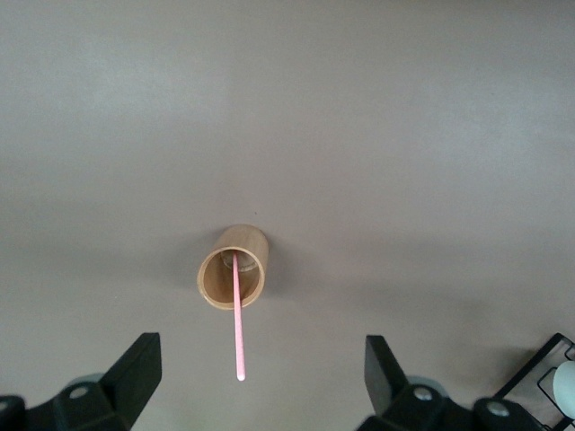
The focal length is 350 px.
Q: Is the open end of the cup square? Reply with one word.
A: Round
Q: How far is the point at <307, 186> located from the stick at <236, 316> in mm? Roughly is fine. Format: JSON
A: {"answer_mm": 218}
Q: Depth of the stick at <236, 316> from the viewer in mm? Roughly is fine. Format: JSON
A: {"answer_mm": 407}
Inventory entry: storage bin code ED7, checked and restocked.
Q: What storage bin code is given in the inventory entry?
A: The storage bin code is ED7.
Q: Give me the range from the camera to the point at <503, 366>. [mm] Roughly is fine. Format: JSON
A: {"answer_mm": 587}
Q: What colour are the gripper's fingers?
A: Black
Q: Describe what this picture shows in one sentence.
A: A tan cup lies on its side on a plain grey surface with a slim pink stick poking out of it, while dark gripper fingers and part of a black rack holding something pale show at the bottom edge.
